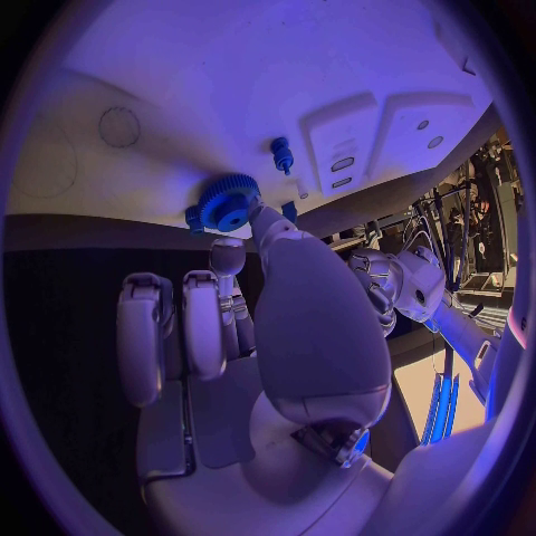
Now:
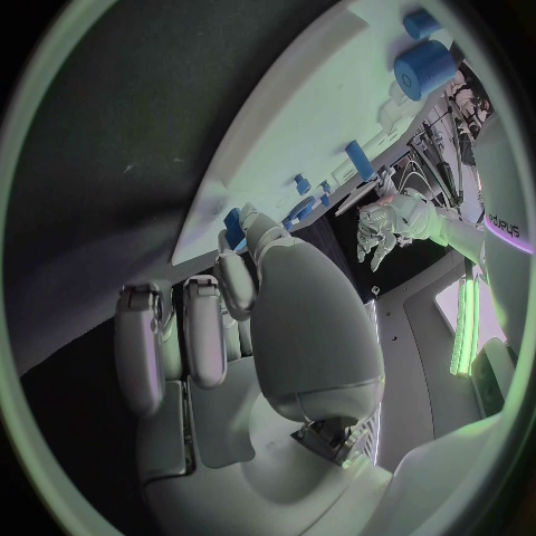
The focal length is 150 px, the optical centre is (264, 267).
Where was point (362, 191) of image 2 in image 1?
[344, 243]
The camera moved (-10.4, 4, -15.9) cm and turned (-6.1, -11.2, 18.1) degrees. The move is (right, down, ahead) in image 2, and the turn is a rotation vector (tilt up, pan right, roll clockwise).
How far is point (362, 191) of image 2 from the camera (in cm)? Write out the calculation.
Match in image 1: (344, 243)
Lens distortion: too large to triangulate
Estimated depth ≈ 135.7 cm
